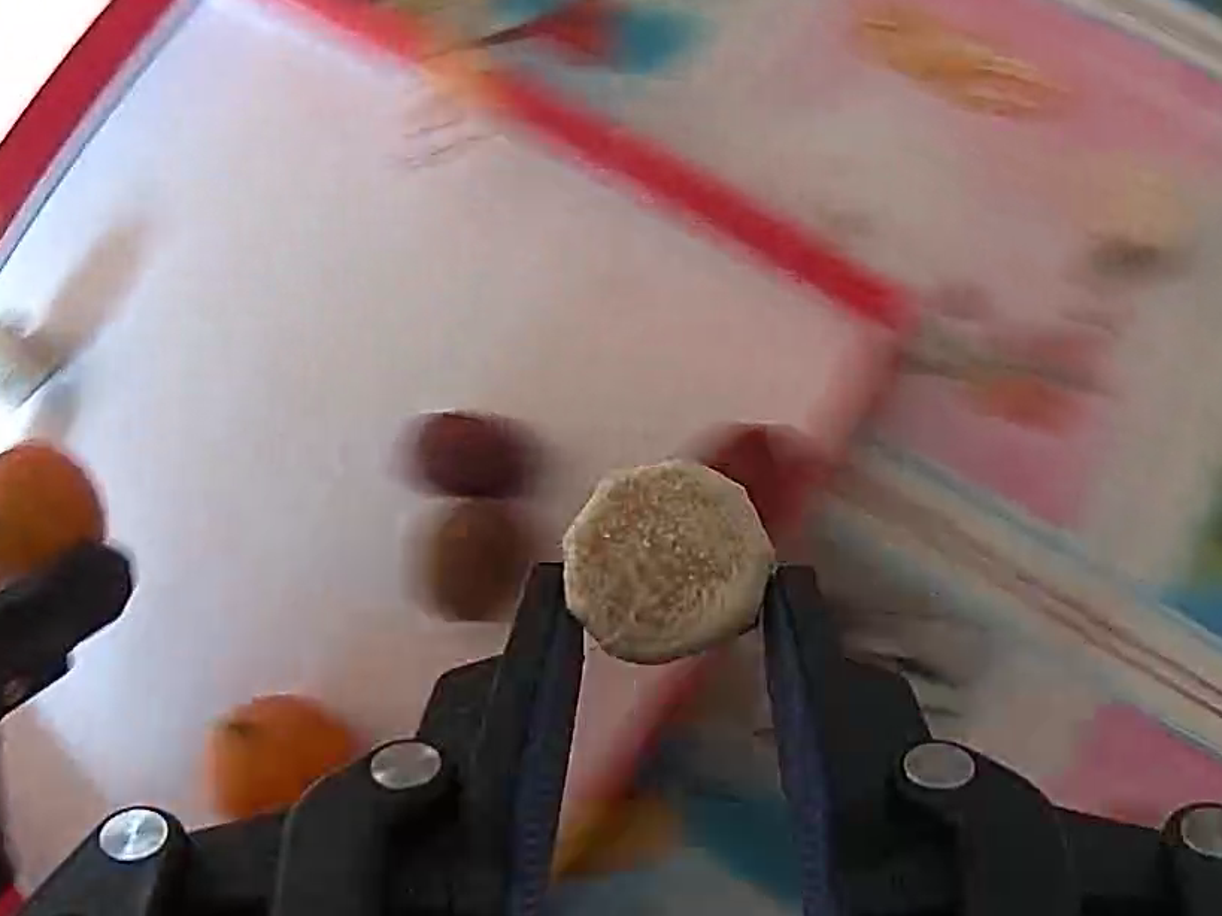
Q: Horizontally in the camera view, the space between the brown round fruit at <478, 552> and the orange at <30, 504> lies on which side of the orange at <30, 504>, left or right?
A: right
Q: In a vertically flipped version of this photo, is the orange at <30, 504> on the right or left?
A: left
